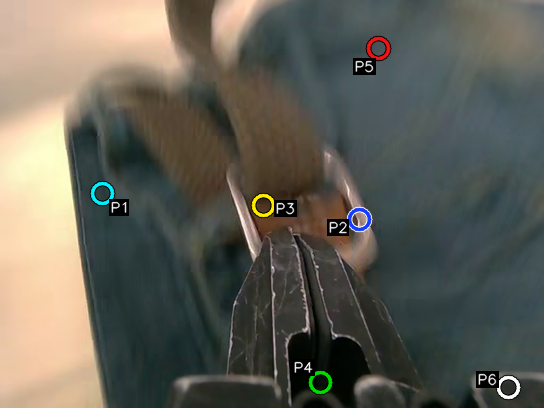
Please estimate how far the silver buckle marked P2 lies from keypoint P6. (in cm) 7 cm
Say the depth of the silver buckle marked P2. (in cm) 12 cm
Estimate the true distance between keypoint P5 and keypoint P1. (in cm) 19 cm
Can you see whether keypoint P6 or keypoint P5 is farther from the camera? keypoint P5
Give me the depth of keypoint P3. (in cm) 11 cm
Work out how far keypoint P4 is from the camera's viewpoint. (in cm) 6 cm
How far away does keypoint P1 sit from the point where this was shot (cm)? 14 cm
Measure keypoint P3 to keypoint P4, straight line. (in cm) 6 cm
